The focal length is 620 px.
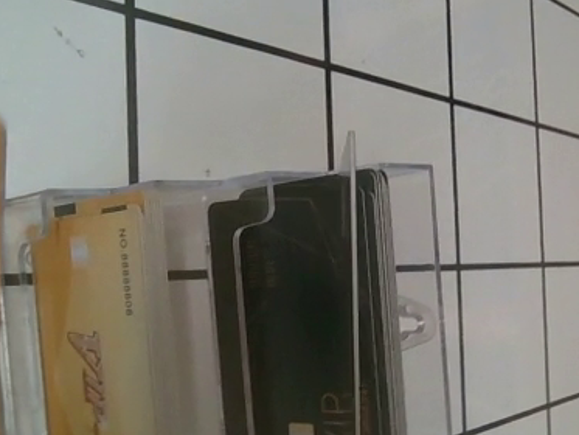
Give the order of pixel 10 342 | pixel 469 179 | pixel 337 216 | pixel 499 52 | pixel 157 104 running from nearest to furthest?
pixel 337 216, pixel 10 342, pixel 157 104, pixel 469 179, pixel 499 52

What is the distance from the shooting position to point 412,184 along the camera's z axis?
33.4cm

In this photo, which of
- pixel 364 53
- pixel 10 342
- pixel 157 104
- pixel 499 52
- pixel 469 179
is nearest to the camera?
pixel 10 342

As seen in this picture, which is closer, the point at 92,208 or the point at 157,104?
the point at 92,208

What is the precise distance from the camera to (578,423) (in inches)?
16.99

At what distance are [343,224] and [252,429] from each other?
0.233ft

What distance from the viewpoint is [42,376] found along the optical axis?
0.20m

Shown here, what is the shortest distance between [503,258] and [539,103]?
12.4 cm

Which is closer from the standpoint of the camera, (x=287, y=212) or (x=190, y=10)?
(x=287, y=212)

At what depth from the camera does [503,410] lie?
1.220 ft

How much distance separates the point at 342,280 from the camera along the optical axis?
0.555 feet

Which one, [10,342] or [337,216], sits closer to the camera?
[337,216]

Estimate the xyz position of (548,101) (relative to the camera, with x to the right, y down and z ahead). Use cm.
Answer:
(18.9, -8.5, 44.0)

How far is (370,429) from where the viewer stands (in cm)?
16.6

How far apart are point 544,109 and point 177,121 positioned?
29.7 centimetres

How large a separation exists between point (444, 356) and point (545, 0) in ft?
0.93

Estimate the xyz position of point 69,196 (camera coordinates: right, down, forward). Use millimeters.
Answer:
(-75, -7, 219)

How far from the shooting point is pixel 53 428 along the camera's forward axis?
0.20 meters

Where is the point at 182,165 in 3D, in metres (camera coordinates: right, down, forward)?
(-0.042, -0.020, 0.248)

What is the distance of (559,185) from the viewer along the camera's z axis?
44.0 cm

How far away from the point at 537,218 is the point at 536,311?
65 millimetres

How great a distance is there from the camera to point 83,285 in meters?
0.19

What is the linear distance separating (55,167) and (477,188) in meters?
0.25
